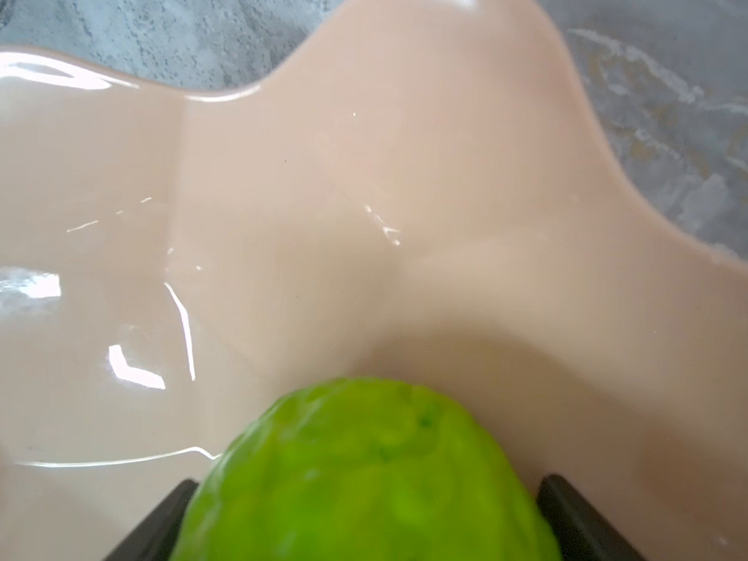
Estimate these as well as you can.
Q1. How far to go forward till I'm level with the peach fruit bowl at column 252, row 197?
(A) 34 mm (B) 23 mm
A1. (A)

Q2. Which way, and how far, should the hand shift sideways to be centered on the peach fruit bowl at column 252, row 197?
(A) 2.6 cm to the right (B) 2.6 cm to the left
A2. (B)

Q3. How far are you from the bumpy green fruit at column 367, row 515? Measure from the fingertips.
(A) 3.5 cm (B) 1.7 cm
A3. (A)

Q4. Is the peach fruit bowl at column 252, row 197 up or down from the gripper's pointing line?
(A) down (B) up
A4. (B)

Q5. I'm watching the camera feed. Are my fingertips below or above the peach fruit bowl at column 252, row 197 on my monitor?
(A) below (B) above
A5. (A)

